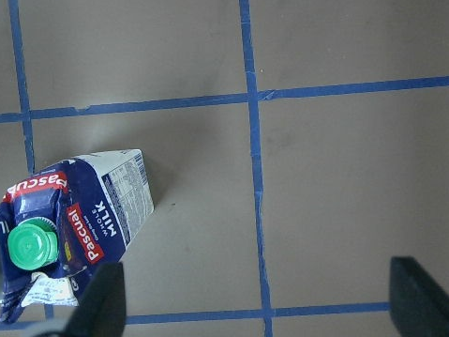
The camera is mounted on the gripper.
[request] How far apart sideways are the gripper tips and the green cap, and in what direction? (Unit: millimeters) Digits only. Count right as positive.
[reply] -129
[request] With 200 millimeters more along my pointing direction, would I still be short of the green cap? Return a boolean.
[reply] false
